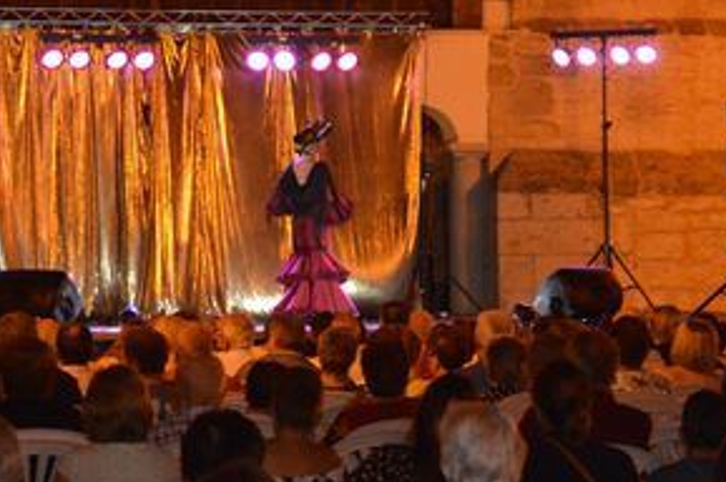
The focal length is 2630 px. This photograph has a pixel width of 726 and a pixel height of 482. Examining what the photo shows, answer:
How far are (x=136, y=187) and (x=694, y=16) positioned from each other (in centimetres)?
502

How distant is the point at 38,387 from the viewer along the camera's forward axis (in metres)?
9.34

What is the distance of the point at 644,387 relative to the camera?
10953 mm

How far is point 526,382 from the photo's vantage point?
9.94 metres

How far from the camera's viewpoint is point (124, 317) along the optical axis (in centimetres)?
2012

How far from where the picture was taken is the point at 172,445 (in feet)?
28.9

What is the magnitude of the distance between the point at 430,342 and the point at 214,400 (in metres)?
2.27

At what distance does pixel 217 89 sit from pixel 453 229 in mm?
2415

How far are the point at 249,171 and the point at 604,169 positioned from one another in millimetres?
2859

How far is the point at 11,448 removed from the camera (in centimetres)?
617

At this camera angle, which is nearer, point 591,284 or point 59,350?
point 59,350

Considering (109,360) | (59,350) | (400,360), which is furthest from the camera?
(59,350)

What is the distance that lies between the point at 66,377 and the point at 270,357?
95cm

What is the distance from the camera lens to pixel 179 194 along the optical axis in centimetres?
2094

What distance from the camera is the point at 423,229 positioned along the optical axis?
873 inches

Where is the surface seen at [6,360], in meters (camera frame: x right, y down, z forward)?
(-1.28, 0.43, 9.39)

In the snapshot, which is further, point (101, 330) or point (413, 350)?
point (101, 330)

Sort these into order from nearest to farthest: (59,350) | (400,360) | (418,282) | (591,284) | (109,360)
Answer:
(400,360) < (109,360) < (59,350) < (591,284) < (418,282)

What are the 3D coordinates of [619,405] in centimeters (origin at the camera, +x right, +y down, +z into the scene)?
(90, 58, 927)

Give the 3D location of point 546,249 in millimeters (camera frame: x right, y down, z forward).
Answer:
(1506, 73, 21705)

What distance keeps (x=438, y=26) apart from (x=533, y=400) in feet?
46.2

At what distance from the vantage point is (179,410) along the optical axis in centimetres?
969

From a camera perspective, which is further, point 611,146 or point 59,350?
point 611,146
